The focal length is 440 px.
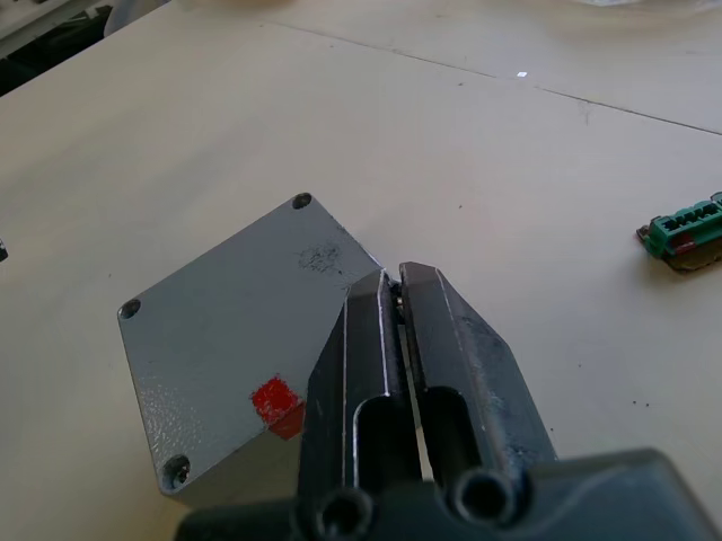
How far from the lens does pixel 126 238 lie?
0.256 metres

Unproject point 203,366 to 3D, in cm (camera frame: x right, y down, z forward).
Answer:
(-4.2, 2.6, 11.6)

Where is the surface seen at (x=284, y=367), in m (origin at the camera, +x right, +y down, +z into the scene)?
(-0.019, 0.025, 0.109)

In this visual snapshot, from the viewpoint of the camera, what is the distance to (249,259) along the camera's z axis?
0.464 ft

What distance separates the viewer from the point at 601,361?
0.133 m

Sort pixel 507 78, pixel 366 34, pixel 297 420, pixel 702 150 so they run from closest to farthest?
pixel 297 420 < pixel 702 150 < pixel 507 78 < pixel 366 34

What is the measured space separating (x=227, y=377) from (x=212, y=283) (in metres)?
0.036

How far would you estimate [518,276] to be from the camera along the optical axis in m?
0.159

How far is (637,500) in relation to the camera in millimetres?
48

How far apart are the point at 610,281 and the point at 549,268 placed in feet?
0.065

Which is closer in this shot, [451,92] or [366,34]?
[451,92]

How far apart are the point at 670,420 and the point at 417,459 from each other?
0.095 metres

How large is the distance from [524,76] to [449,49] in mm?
63

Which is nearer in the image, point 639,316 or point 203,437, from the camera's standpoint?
point 203,437

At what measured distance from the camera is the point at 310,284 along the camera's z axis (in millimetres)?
126

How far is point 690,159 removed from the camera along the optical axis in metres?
0.181

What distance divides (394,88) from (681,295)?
0.196 metres

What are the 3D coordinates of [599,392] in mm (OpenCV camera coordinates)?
(69, 37, 127)

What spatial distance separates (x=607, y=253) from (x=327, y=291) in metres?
0.105

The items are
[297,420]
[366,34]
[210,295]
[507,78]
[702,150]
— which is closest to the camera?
[297,420]

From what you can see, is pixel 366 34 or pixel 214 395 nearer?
pixel 214 395

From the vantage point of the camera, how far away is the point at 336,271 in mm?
124

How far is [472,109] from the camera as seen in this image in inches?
9.38
